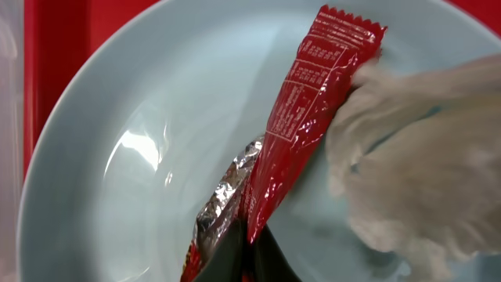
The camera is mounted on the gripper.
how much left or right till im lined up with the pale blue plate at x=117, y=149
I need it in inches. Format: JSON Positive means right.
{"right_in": -2.0}
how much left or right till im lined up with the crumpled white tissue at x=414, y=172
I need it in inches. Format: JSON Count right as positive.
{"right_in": 2.1}
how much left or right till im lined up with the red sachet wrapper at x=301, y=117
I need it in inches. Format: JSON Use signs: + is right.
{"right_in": 0.7}
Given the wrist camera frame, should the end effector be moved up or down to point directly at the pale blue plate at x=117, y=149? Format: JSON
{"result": "up"}
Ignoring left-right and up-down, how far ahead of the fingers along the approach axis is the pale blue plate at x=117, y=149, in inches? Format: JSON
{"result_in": 0.6}
